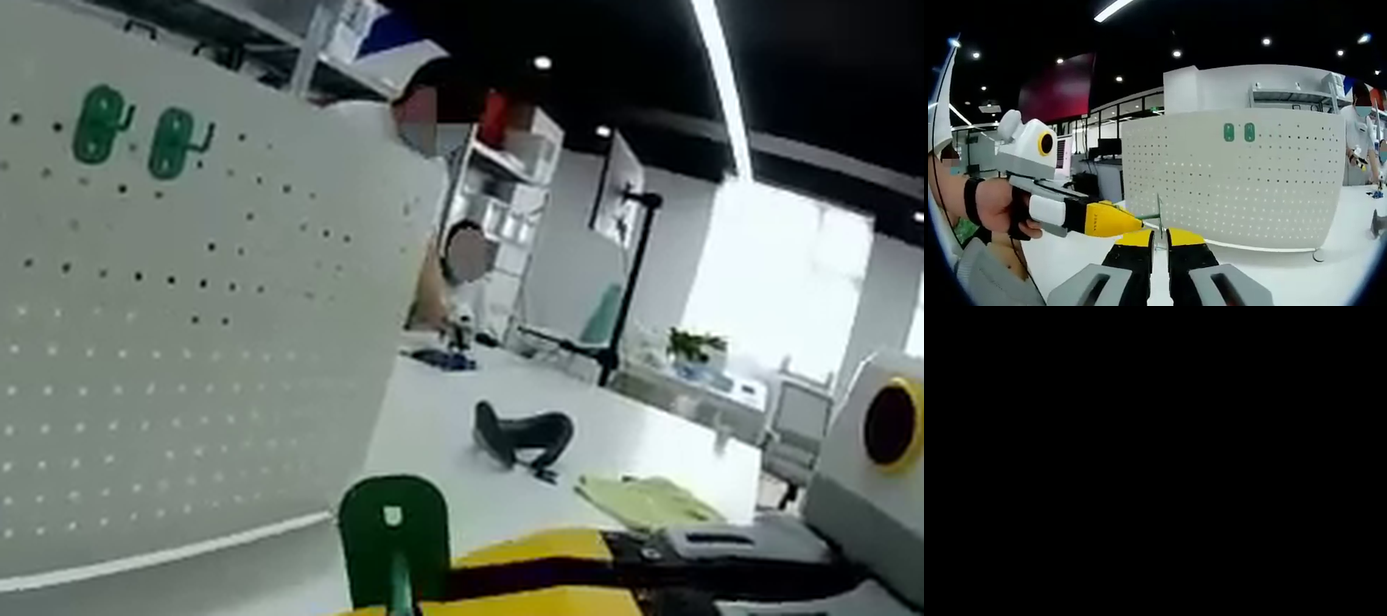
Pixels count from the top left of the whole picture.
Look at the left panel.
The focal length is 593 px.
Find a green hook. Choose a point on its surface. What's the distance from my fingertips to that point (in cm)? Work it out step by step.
Where the fingertips would meet: pixel (380, 558), depth ≈ 12.4 cm
Green hook: pixel (393, 536), depth ≈ 13.2 cm
Forward = object depth - fingertip depth = 13.2 - 12.4 = 0.8 cm
Right of the fingertips ≈ 0.3 cm
Down from the fingertips ≈ -0.3 cm
Distance = √(forward² + right² + down²) = √(0.8² + 0.3² + (-0.3)²) = 0.9 cm
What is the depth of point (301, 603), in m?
0.435
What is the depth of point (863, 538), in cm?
12.4
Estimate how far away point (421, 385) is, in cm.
129.0
